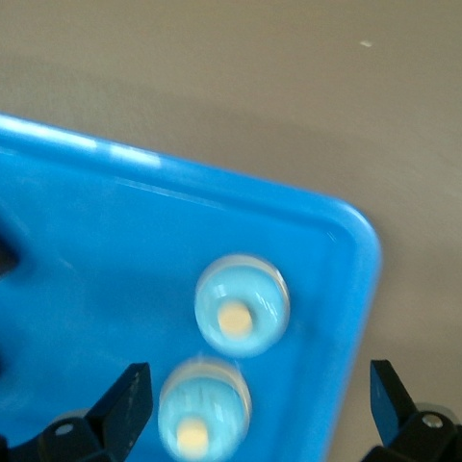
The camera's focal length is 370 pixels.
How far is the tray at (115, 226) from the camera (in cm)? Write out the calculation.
Actual size ~ 25.7 cm
Edges: (2, 278), (351, 365)
Size in pixels = sqrt((351 - 2)**2 + (365 - 278)**2) = 360 px
Distance = focal length * actual size / size in pixels = 370 * 25.7 / 360 = 26.4 cm
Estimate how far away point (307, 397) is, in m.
0.25
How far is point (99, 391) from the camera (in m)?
0.28
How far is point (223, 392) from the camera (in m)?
0.25
